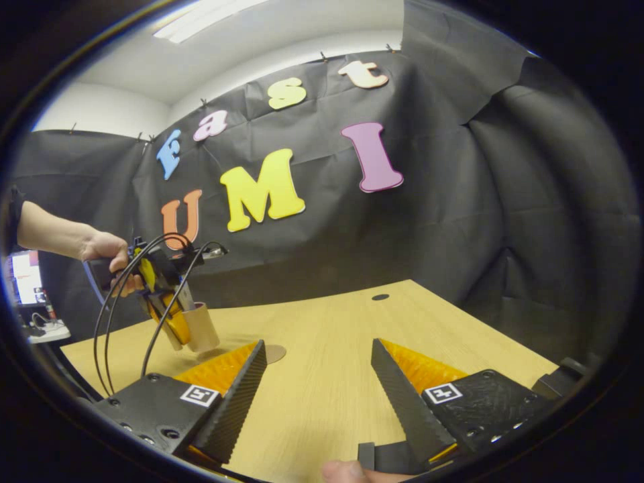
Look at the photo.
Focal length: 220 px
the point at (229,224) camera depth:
0.89m
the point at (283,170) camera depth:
0.84m
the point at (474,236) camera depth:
0.62m
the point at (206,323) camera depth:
0.36m
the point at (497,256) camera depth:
0.58m
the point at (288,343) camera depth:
0.41m
